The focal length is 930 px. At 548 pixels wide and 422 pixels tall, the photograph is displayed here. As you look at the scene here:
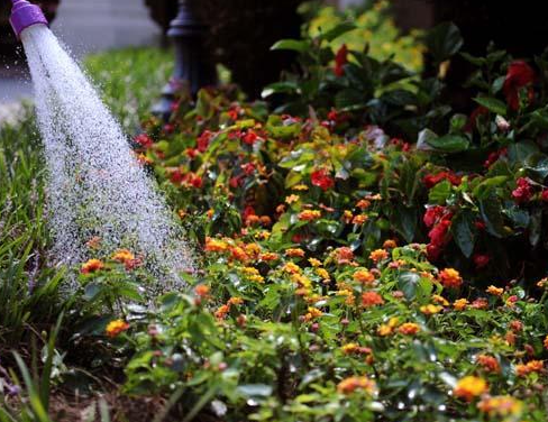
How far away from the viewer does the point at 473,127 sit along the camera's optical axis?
3670 mm

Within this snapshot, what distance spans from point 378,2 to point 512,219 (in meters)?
11.0

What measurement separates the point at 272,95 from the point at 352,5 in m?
10.3

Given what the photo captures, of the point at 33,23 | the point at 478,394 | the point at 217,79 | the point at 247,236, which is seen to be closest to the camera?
the point at 478,394

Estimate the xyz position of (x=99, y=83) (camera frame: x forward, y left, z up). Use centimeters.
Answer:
(554, 104, 76)

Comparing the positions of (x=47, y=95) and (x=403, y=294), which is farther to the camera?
(x=47, y=95)

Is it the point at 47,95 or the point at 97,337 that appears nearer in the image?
the point at 97,337

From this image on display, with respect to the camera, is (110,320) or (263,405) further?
(110,320)

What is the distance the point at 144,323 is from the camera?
1.99 meters

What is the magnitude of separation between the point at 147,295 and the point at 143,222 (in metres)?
0.49

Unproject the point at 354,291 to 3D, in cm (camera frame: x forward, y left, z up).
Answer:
(206, -18, -18)

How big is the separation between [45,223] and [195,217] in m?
0.50

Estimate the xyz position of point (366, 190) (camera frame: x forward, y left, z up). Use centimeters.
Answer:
(322, -32, 7)

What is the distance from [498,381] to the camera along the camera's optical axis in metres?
1.92

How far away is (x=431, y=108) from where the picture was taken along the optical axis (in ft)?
13.2

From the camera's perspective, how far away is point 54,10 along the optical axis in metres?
16.7

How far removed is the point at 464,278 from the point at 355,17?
10093 millimetres

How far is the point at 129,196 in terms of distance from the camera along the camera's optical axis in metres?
3.01

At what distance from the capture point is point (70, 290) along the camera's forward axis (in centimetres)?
231

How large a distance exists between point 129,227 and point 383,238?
0.84m

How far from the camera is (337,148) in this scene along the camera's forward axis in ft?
10.8

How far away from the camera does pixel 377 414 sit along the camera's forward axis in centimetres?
183

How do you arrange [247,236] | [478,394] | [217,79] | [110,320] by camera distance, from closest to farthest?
[478,394], [110,320], [247,236], [217,79]
